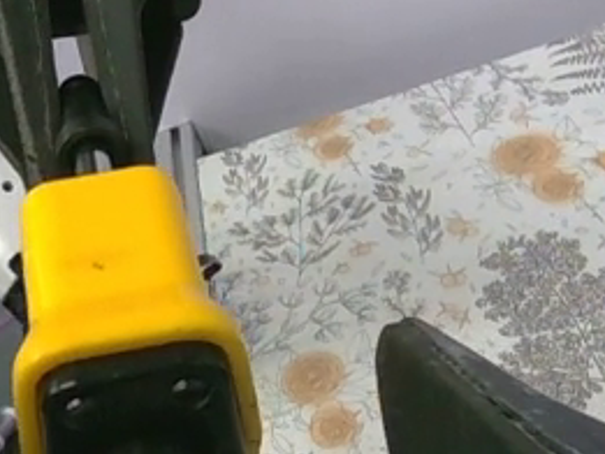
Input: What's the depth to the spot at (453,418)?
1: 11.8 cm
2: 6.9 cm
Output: 1: 11.8 cm
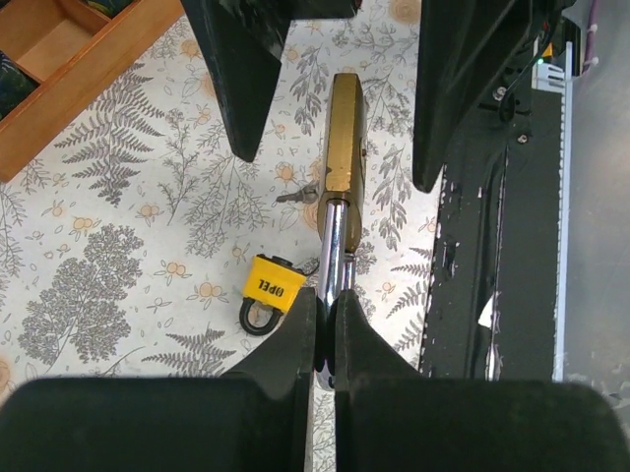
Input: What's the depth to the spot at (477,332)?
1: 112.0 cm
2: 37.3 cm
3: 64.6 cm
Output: 2: 37.3 cm
